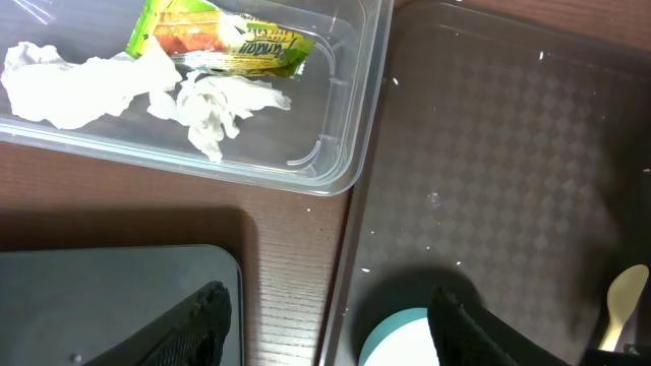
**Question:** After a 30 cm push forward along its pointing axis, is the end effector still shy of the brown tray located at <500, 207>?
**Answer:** no

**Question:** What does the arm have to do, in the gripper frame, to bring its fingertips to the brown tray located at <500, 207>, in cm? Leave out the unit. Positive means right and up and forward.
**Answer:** 15, -7, 18

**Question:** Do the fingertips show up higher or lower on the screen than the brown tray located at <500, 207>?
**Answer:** lower

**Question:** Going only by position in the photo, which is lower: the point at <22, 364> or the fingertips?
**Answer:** the point at <22, 364>

